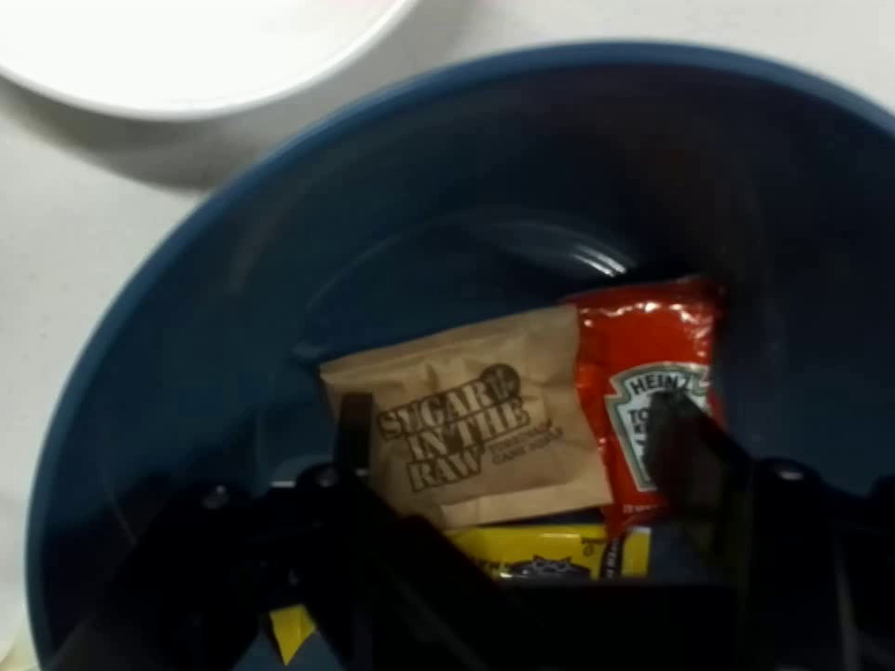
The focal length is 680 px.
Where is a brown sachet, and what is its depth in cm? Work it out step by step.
Position in the image: (484, 448)
Opposite edges: (446, 330), (482, 523)
Size in the image = sqrt((482 - 446)^2 + (523 - 330)^2) = 196 px
Physical size: about 4.6 cm
Depth = focal length * physical size / size in the image = 680 * 4.6 / 196 = 16.0 cm
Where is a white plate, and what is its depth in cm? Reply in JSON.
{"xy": [148, 59], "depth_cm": 13.1}
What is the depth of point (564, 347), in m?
0.15
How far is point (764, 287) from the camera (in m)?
0.14
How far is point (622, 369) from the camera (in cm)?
15.0
